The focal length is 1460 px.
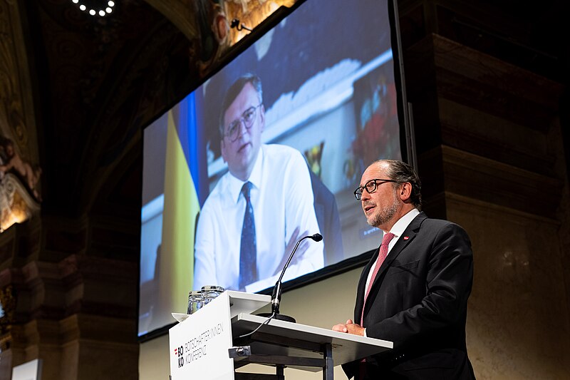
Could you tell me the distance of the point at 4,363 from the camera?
18.3m

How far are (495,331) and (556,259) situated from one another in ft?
4.52

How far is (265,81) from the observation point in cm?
992

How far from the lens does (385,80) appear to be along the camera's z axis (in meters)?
7.99

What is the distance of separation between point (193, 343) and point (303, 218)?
4.34m

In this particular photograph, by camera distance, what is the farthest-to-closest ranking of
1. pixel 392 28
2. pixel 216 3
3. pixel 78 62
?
pixel 78 62
pixel 216 3
pixel 392 28

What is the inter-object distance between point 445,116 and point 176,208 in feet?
7.94

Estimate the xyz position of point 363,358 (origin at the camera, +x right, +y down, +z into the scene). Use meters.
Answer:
(0.25, 0.54, 4.67)

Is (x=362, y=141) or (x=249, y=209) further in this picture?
(x=249, y=209)

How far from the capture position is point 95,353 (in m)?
18.0

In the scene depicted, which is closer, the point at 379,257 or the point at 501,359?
the point at 379,257

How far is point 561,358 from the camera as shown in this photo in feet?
31.4

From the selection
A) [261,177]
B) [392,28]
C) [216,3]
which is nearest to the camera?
[392,28]

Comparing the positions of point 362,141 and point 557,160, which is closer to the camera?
point 362,141

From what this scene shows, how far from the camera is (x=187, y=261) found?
423 inches

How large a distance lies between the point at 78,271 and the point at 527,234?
9.32 meters

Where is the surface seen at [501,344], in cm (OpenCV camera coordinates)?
(135, 97, 909)

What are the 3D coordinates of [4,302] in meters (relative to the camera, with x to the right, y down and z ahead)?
(-3.61, 1.45, 18.75)

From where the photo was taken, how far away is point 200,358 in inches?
171

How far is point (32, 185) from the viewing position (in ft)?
62.0

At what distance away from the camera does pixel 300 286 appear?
27.9 ft

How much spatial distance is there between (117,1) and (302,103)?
7.75 meters

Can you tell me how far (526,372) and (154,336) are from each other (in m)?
3.01
